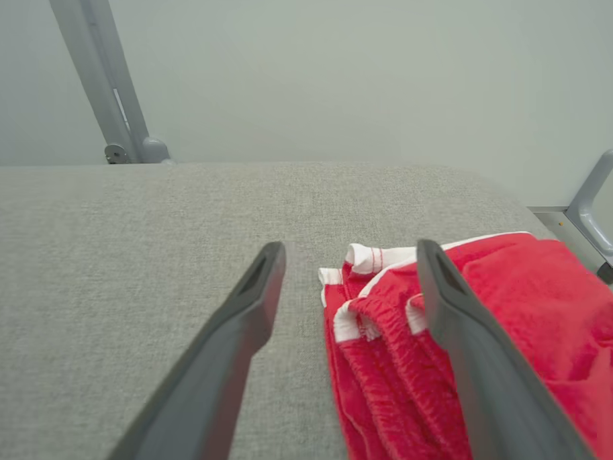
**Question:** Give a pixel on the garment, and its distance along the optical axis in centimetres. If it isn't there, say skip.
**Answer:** (547,320), 14.0 cm

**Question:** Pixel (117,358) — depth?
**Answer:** From the lens, pixel (117,358) is about 17.3 cm away.

